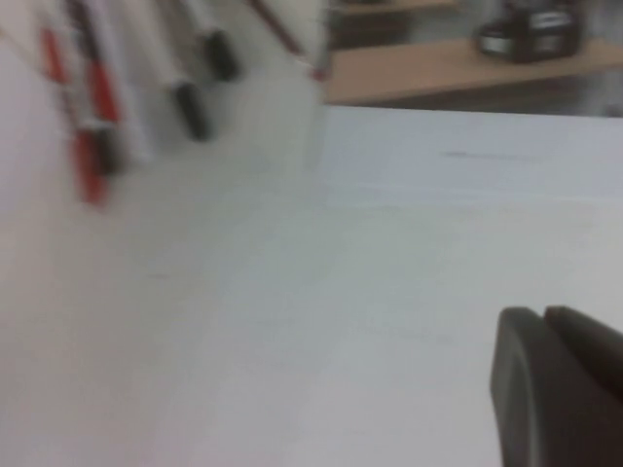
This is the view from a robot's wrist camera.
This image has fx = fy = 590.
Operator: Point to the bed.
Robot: Not in the image.
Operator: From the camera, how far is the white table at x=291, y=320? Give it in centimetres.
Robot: Approximately 37.3 centimetres.
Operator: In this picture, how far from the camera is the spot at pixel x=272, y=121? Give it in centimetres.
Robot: Approximately 38.1 centimetres.
